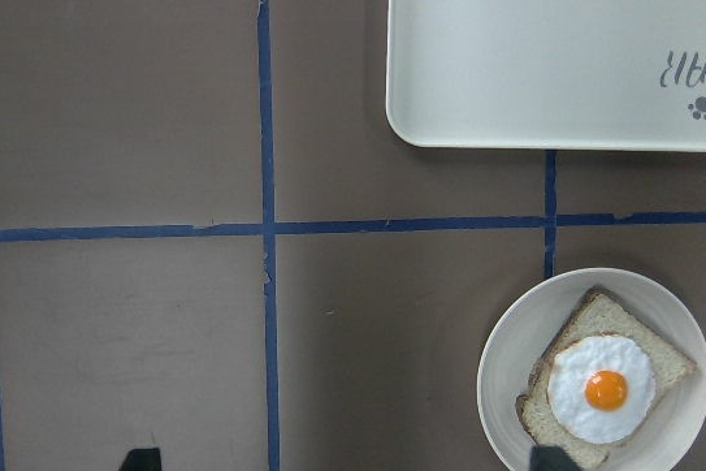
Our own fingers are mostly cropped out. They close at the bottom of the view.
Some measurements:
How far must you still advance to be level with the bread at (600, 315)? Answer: 34.2 centimetres
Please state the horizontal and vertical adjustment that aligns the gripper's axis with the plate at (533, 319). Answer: right 19.1 centimetres / down 4.5 centimetres
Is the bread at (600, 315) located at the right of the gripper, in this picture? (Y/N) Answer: Y
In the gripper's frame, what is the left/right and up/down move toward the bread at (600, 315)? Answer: right 24.0 centimetres / down 3.8 centimetres
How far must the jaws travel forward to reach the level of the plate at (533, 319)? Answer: 35.6 centimetres
